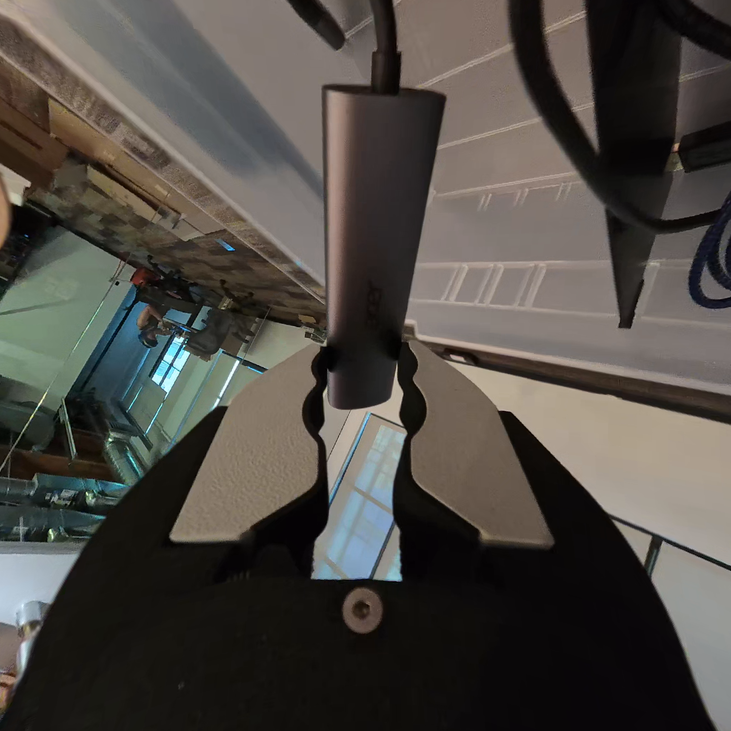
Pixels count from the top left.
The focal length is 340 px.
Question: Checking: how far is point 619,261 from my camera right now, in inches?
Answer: Around 4.8 in.

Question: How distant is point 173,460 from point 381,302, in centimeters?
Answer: Approximately 7.5 cm.

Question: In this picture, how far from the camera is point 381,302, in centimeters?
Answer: 11.6 cm or so.

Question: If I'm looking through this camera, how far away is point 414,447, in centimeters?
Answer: Approximately 8.1 cm.

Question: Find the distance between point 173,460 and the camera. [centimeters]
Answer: Looks like 7.7 cm.

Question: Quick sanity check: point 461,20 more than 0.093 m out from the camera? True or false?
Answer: true

